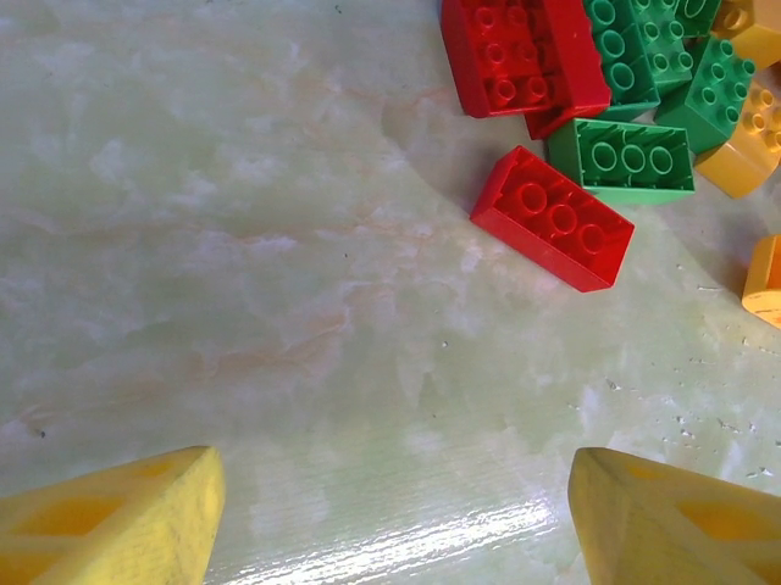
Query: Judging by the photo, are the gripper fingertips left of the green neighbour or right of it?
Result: Left.
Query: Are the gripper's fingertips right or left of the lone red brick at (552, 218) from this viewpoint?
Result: Left.
